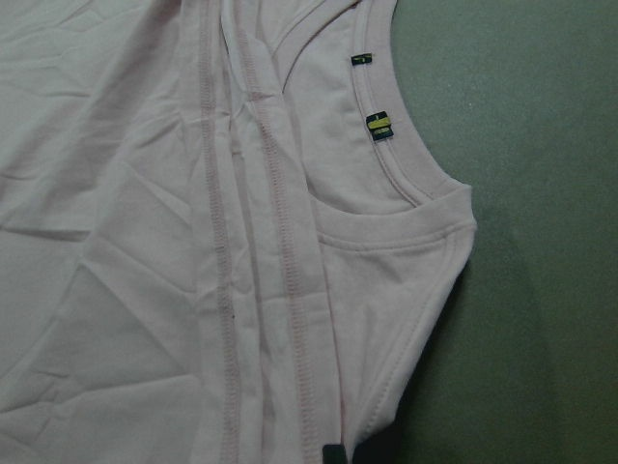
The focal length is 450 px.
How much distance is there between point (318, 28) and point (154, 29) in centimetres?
12.4

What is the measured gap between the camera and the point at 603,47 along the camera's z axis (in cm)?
23.9

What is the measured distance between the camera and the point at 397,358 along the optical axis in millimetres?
194

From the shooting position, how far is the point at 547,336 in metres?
0.19

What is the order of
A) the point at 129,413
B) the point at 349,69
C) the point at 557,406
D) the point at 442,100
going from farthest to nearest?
the point at 349,69
the point at 442,100
the point at 129,413
the point at 557,406

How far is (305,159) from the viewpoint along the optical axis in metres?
0.25

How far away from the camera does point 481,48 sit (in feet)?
0.84

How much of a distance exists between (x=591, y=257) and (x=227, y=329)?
0.17m

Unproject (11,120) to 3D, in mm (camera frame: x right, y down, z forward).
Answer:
(-214, -79, 319)

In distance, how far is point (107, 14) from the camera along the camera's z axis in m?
0.34

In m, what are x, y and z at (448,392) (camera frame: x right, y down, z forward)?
(0.060, 0.070, 0.193)

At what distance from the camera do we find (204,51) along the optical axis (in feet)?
1.00

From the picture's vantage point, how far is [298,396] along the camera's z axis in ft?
0.65

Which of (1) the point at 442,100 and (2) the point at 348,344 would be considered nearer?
(2) the point at 348,344

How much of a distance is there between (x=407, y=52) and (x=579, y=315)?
0.561 ft

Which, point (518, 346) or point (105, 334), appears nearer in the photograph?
point (518, 346)

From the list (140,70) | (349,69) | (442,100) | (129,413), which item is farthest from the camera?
(140,70)

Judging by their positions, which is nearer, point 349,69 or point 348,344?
point 348,344

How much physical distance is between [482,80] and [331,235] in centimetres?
12.1

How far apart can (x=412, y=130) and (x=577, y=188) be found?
0.09m

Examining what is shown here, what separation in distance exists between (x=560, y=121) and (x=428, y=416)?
16.1 cm

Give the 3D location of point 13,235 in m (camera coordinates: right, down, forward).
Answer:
(-0.184, 0.003, 0.276)

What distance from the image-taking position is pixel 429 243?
220mm
